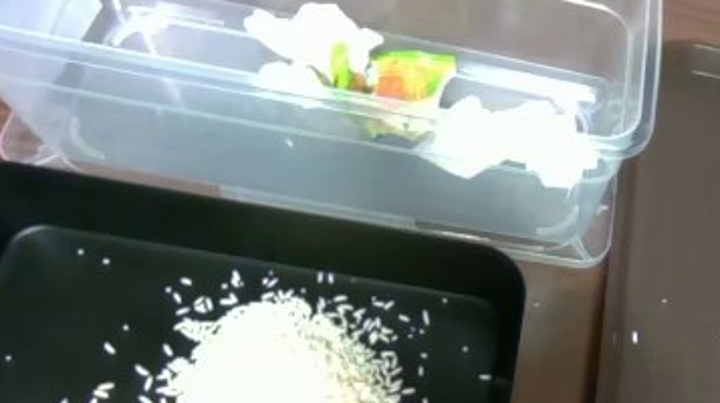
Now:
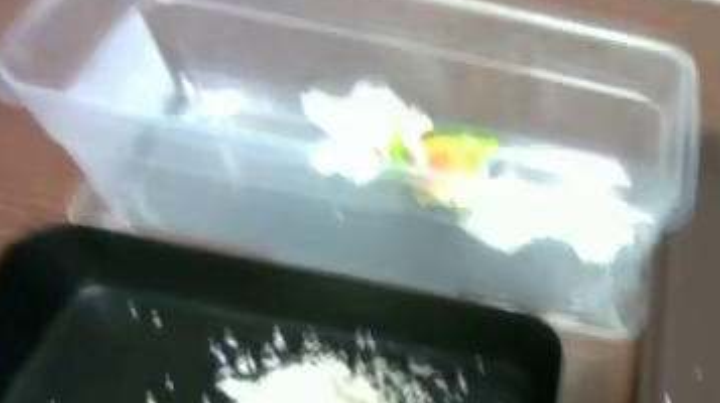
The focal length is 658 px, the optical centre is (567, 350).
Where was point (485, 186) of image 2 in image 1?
[440, 114]
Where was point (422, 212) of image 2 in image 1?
[376, 142]
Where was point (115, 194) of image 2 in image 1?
[47, 128]
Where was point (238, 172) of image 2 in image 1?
[181, 102]
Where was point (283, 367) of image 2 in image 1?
[242, 306]
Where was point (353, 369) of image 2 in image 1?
[315, 307]
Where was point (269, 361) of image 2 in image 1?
[227, 301]
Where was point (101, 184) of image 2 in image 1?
[30, 118]
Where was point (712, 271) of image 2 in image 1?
[681, 194]
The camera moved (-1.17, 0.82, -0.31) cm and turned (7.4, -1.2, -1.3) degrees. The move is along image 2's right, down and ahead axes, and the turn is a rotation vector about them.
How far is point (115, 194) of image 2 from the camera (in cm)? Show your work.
Match in image 1: (47, 128)
Lens distortion: too large to triangulate
Estimated depth: about 34.2 cm
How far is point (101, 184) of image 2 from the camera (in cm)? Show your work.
Match in image 1: (30, 118)
Lens distortion: too large to triangulate
Estimated depth: about 33.6 cm
